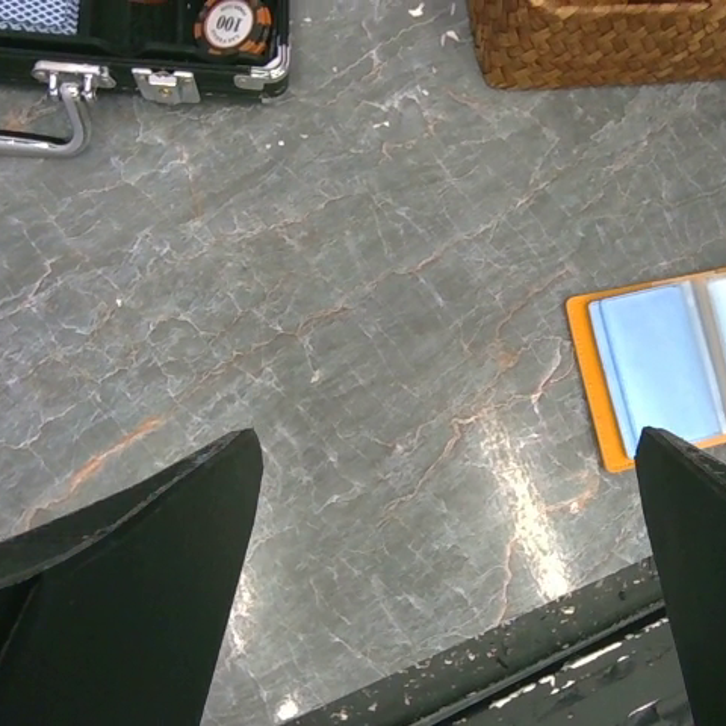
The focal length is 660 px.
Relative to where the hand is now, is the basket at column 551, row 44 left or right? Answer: Right, I think.
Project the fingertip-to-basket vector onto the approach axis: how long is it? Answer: About 27.1cm.
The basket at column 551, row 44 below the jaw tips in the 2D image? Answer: No.
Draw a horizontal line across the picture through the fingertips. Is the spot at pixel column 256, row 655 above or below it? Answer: In the picture, the spot at pixel column 256, row 655 is below the fingertips.
